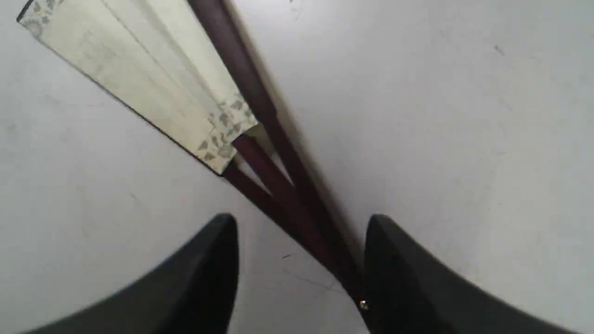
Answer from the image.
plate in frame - No
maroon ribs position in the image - [278, 194]
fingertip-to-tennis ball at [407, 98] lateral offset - Tennis ball not visible
